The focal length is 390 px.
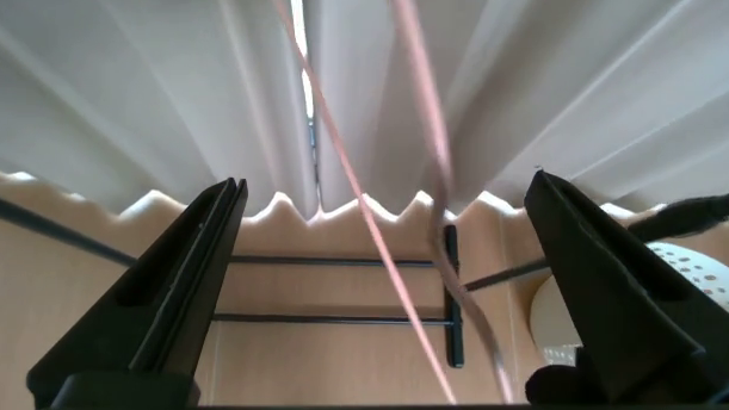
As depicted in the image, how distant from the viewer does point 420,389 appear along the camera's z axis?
3.513 ft

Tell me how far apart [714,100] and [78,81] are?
42.05 inches

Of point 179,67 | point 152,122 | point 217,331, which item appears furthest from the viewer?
point 217,331

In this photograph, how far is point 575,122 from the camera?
31.76 inches

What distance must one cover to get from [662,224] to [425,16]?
14.47 inches

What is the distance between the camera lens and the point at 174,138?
79.3 cm

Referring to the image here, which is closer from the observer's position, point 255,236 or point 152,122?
point 152,122

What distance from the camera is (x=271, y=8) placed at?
1.534ft

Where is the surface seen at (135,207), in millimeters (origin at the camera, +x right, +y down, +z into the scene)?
(-689, 8, 1154)

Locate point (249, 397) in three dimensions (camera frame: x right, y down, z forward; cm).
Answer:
(-30.3, 50.8, 102.1)

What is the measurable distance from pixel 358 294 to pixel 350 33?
792 mm

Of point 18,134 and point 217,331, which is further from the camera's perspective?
point 217,331

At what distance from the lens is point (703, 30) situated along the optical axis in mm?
549

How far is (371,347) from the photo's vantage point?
109.5 centimetres

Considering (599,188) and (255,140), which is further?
(599,188)

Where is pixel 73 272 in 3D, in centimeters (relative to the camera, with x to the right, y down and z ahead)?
(-82.3, 19.1, 107.8)

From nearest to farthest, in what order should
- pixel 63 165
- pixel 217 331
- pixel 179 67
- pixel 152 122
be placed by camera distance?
pixel 179 67, pixel 152 122, pixel 63 165, pixel 217 331

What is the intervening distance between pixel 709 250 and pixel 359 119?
50.73 inches

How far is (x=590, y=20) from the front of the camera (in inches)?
19.99

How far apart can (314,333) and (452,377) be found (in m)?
0.403

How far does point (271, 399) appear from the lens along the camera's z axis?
1.024 metres

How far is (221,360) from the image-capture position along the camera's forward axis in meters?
1.045

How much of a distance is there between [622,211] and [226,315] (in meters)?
1.216
